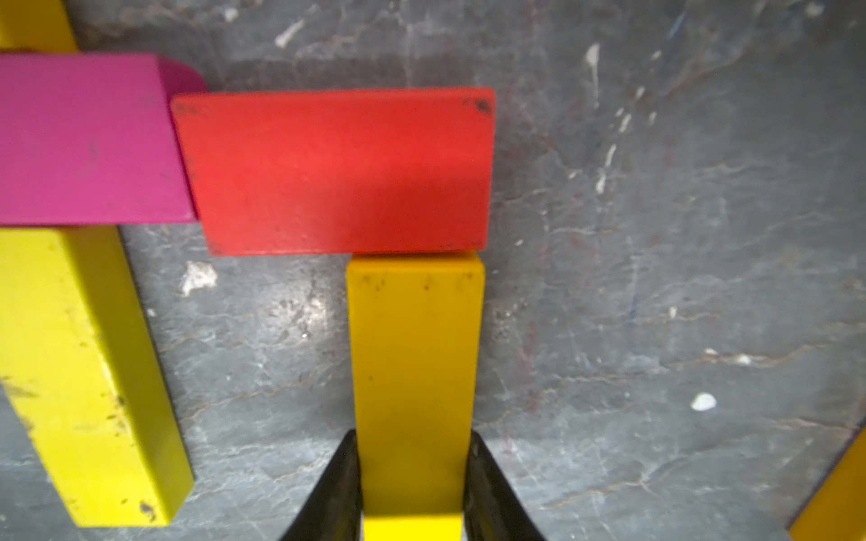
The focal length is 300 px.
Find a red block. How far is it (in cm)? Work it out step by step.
Position in the image: (359, 171)
Edges: (188, 175), (491, 168)
Apparent span = √((491 − 188)² + (175 − 168)²) = 303 px
True span ≈ 5.9 cm
Distance from the camera = focal length × true span / apparent span = 300 × 5.9 / 303 = 5.8 cm
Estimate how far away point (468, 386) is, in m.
0.076
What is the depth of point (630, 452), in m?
0.107
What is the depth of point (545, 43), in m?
0.066
